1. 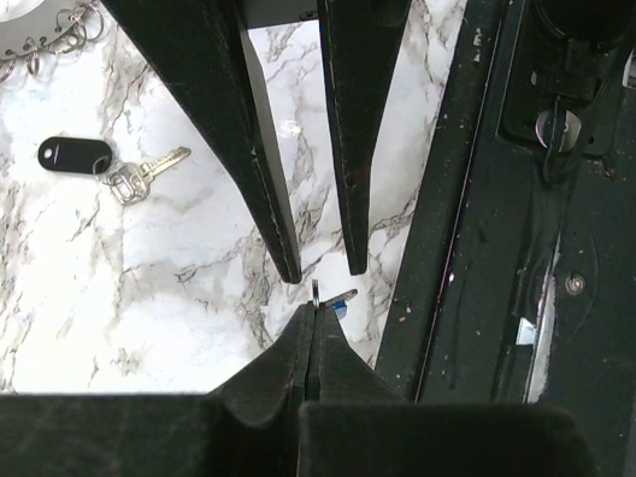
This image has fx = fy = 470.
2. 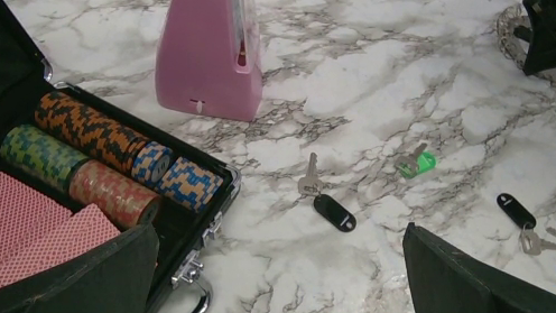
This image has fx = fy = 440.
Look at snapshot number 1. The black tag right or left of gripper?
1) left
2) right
1)
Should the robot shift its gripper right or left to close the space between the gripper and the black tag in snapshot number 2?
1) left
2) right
2)
